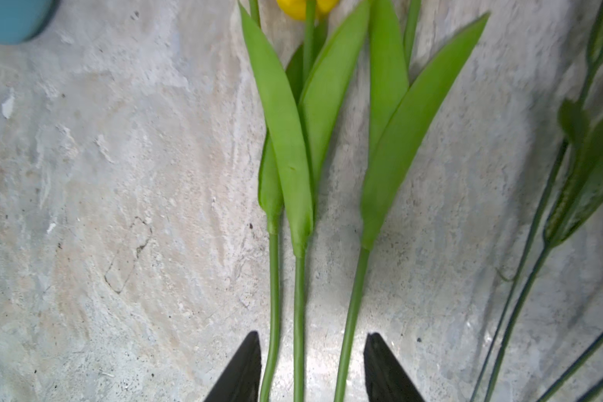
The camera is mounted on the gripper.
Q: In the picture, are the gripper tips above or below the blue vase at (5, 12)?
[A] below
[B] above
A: [A]
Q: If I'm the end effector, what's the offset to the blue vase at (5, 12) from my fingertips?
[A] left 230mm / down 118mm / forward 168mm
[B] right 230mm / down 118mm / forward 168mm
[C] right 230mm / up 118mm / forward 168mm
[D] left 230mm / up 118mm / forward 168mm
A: [D]
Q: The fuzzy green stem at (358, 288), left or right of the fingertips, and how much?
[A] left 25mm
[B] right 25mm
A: [B]
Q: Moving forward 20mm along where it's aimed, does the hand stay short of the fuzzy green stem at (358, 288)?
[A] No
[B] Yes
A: [B]
